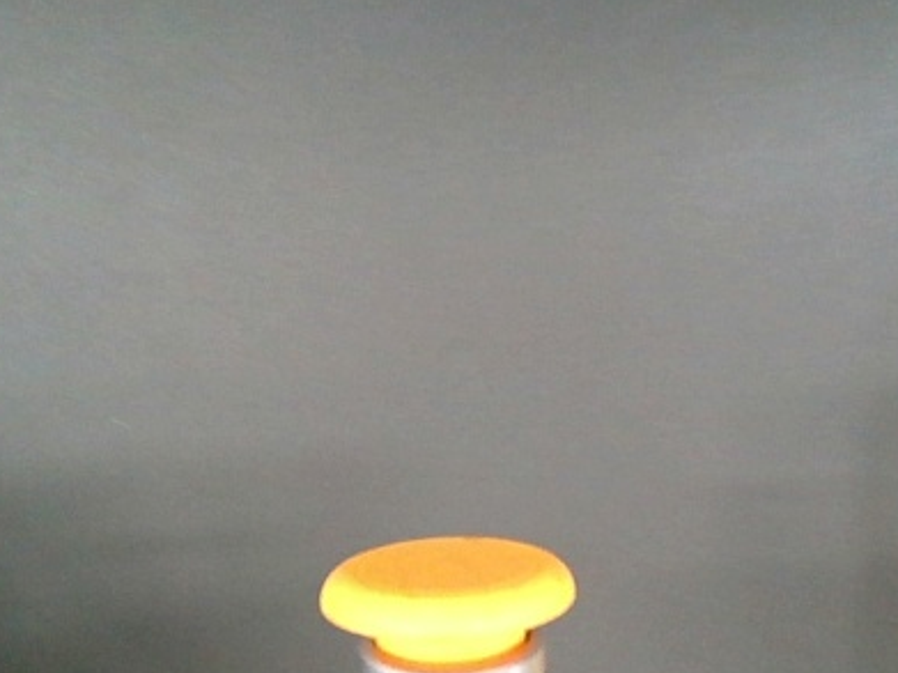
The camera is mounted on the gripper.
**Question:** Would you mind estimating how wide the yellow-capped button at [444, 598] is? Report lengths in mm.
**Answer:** I'd say 39 mm.

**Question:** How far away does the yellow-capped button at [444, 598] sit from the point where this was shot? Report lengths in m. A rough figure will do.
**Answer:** Maybe 0.13 m.

